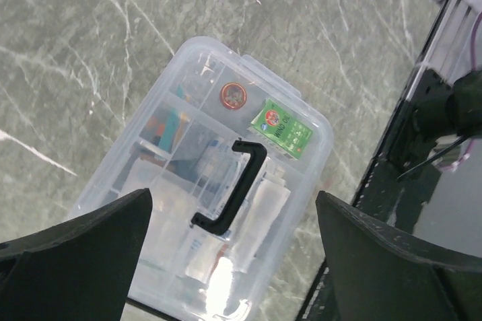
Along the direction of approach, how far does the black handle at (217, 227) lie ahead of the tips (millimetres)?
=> 18 millimetres
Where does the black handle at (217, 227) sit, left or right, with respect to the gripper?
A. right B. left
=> B. left
